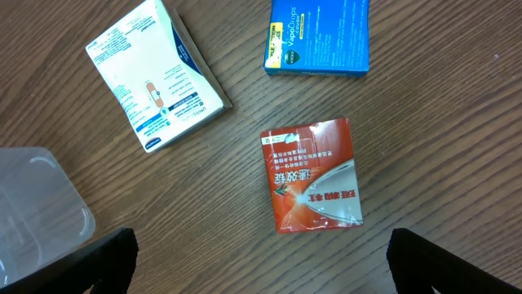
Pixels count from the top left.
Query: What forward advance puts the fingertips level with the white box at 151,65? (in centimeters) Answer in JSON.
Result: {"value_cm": 15.6}
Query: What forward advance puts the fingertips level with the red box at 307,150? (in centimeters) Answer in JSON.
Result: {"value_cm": 12.0}
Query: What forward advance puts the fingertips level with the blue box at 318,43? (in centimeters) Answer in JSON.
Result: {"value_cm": 14.7}
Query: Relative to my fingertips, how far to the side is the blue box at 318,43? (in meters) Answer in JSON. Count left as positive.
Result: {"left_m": -0.045}
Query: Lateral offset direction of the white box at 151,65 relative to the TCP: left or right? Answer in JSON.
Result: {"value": "left"}
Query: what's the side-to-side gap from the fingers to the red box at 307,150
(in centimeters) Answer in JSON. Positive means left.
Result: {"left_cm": -3.8}
